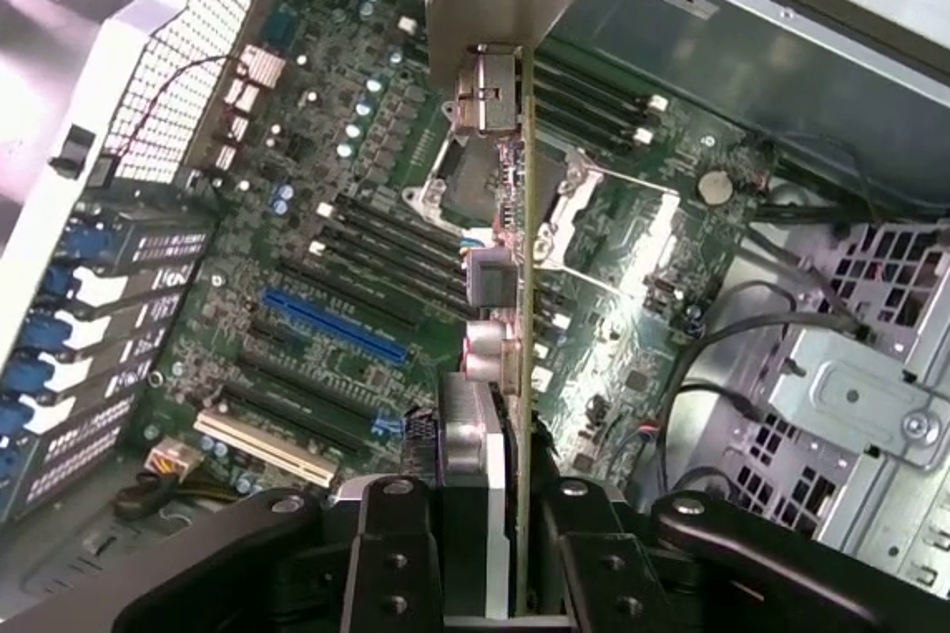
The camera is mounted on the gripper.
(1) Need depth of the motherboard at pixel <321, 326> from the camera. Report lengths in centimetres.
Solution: about 37.8 centimetres
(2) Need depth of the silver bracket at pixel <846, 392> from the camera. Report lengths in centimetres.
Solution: about 30.6 centimetres
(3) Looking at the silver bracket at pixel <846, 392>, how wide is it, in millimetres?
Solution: about 48 millimetres
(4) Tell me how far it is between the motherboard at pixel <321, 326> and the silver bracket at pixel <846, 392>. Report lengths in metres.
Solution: about 0.272 metres
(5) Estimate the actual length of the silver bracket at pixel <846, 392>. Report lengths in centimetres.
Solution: about 8.2 centimetres
